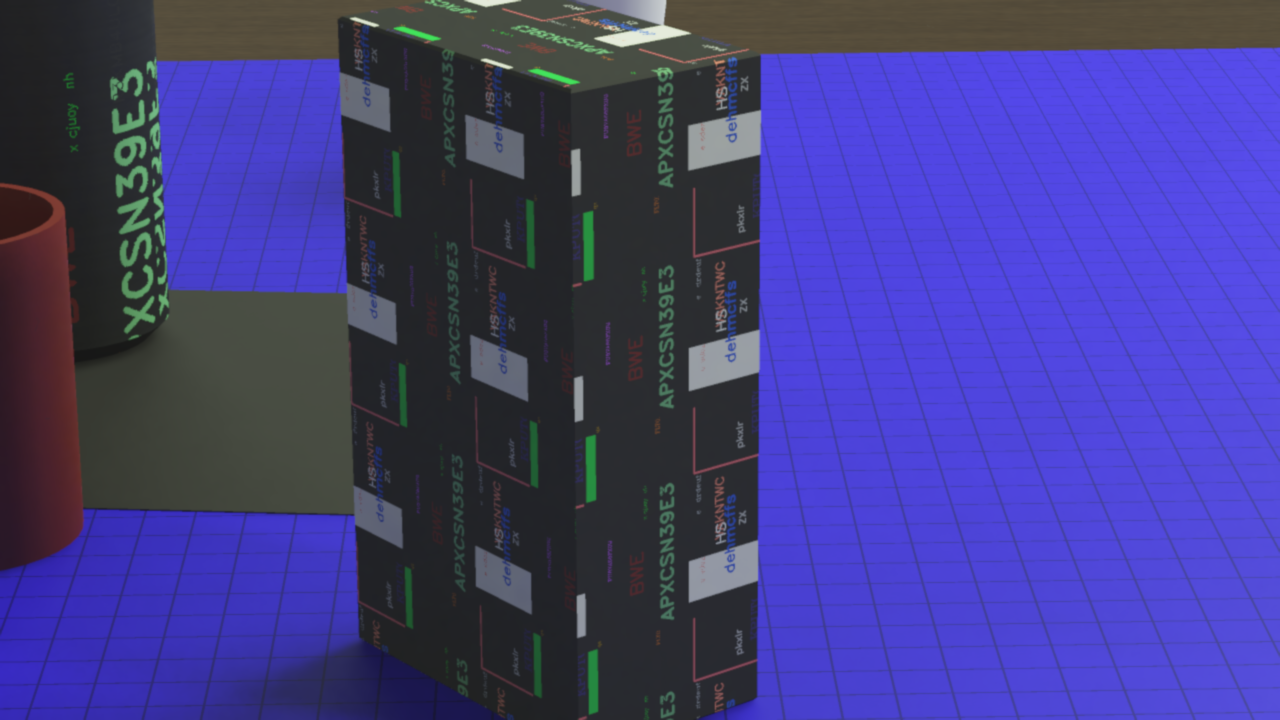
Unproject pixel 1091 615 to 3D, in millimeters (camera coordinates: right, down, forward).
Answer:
(121, 68, 922)

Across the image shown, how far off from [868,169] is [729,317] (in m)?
0.515

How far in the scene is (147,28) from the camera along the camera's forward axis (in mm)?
1110

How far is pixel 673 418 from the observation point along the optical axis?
82.9cm

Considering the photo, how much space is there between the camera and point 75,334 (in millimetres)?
1113

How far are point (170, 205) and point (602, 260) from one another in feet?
1.715

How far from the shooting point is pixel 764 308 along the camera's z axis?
1.174 m

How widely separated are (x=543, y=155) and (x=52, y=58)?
332 millimetres

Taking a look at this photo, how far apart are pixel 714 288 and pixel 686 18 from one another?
168.31 inches

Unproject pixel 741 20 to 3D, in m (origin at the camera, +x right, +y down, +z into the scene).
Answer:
(0.149, -0.498, 5.060)

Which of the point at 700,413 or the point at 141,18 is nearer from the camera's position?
the point at 700,413

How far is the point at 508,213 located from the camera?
814 millimetres

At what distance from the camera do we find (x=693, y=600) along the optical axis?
84.9 centimetres

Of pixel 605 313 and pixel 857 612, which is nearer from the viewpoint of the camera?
pixel 605 313

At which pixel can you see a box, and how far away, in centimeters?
(554,354), 81.1 centimeters

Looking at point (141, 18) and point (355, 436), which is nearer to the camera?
point (355, 436)

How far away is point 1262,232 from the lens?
4.120 ft

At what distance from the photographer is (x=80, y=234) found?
110.4 centimetres
